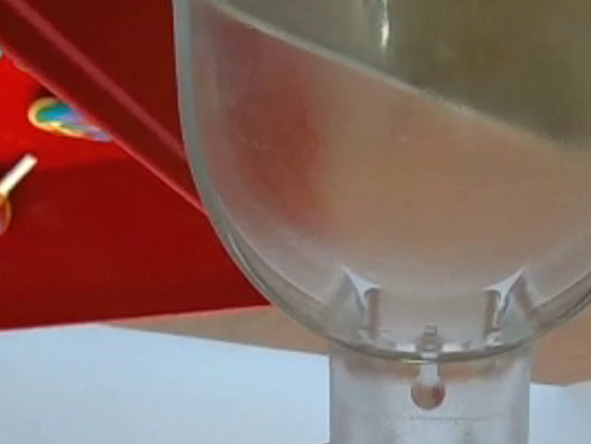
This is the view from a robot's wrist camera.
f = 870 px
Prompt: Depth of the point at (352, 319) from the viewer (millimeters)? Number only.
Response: 108

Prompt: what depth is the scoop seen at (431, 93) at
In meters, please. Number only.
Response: 0.103

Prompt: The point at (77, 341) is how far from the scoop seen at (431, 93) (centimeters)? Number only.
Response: 50.2

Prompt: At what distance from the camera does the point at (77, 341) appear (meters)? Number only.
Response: 0.573

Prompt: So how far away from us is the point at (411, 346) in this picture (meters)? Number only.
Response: 0.107

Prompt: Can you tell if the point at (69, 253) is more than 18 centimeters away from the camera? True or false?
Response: true

